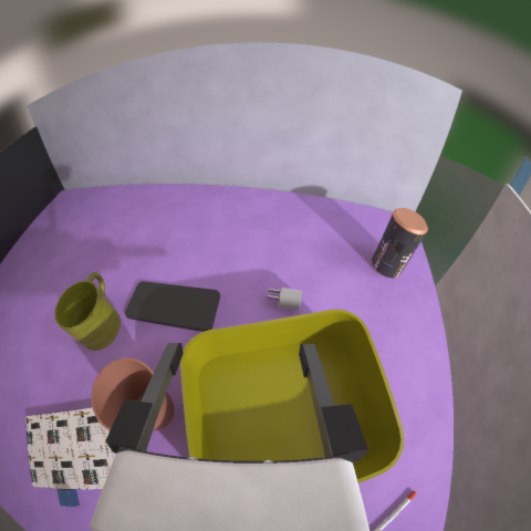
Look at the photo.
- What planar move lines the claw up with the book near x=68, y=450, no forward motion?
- Jog 0.257 m left and 0.188 m down.
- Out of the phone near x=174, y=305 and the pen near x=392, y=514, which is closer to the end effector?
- Pretty sure it's the phone.
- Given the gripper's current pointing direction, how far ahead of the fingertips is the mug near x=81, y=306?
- I'd say 0.162 m.
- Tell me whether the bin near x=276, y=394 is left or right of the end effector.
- The bin near x=276, y=394? right.
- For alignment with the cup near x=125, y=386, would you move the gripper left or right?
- Left for the cup near x=125, y=386.
